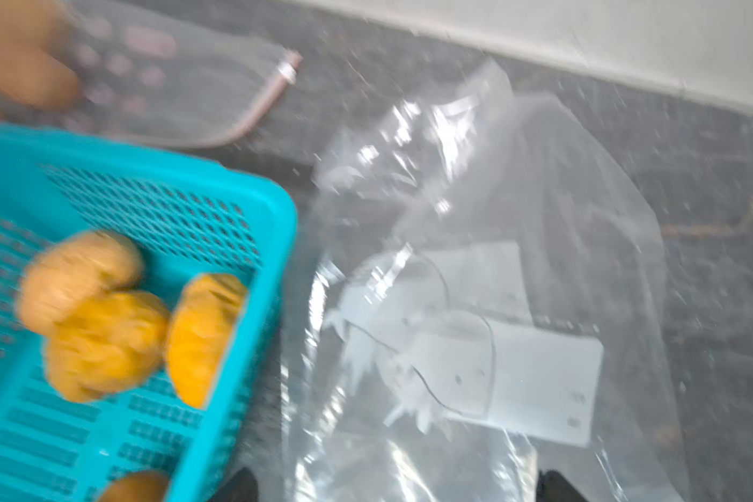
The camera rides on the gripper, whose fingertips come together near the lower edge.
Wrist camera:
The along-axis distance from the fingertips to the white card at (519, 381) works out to 6.2 in.
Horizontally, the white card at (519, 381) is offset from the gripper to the right.
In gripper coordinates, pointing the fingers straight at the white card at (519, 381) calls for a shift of 3.5 in to the right and 4.1 in down.
